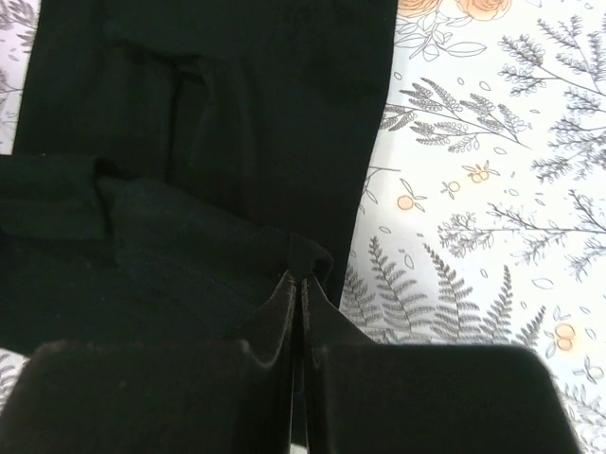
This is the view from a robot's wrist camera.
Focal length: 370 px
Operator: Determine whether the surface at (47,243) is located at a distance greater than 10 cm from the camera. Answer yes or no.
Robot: Yes
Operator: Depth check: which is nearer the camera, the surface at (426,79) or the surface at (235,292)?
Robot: The surface at (235,292)
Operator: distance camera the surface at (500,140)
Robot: Approximately 20.1 cm
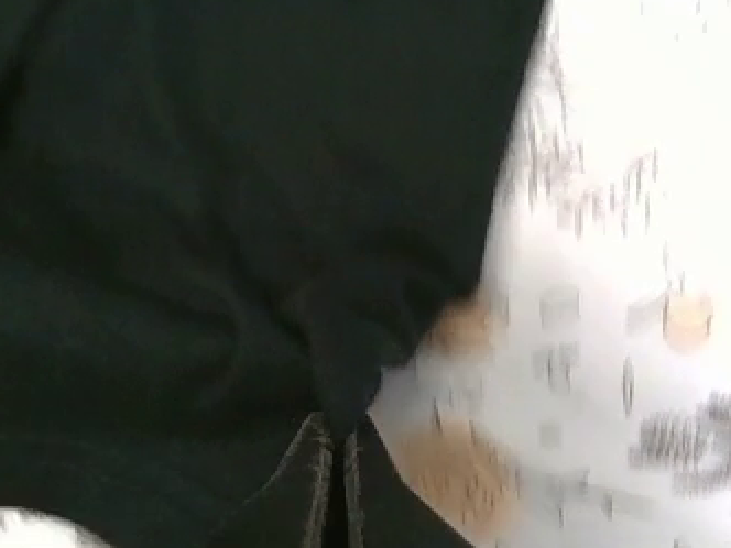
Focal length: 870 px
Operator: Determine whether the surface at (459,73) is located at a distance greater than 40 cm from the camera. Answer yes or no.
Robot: No
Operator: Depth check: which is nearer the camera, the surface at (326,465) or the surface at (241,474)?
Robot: The surface at (326,465)
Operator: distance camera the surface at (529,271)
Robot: Approximately 18.8 cm
